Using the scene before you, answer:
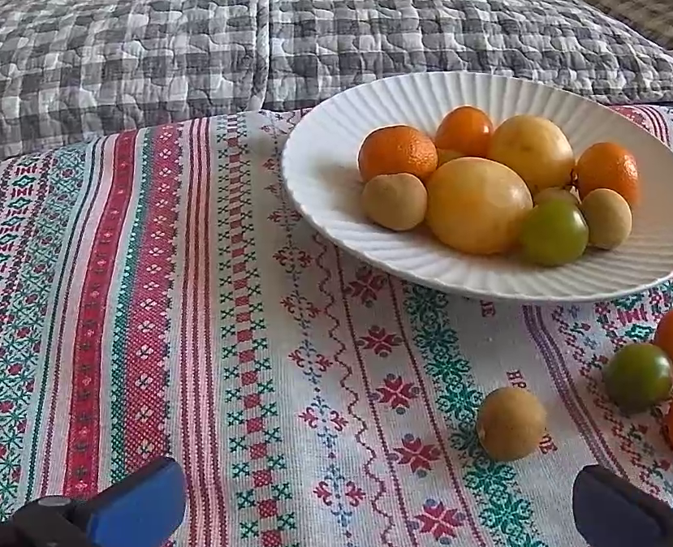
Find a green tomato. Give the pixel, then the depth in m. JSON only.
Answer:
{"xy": [639, 375], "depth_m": 0.210}

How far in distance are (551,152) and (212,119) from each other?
0.21m

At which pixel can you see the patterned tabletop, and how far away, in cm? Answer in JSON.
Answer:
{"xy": [72, 300], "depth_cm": 26.1}

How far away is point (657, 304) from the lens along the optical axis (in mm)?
255

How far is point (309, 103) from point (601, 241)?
226 millimetres

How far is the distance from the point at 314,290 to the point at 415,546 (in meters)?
0.12

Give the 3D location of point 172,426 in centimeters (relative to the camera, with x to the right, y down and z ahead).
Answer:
(-6.0, 5.4, 20.8)

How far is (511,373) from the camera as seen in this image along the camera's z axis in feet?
0.77

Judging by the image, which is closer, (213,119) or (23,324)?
(23,324)

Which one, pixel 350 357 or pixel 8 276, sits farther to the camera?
pixel 8 276

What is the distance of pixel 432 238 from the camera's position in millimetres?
274

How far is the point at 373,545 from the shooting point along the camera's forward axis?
0.18 m

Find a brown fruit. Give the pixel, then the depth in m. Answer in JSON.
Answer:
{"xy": [510, 424], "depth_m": 0.197}

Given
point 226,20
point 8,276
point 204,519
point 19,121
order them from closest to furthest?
point 204,519 → point 8,276 → point 19,121 → point 226,20

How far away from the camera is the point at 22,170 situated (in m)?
0.35

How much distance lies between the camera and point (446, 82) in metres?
0.36

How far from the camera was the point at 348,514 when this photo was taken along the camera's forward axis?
186mm

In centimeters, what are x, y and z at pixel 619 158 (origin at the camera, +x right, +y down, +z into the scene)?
(13.4, -5.8, 26.5)

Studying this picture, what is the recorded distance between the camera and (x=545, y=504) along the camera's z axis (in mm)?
189

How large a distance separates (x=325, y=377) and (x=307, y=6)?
0.31m

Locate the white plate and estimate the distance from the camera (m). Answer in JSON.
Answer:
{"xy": [666, 251], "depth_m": 0.238}
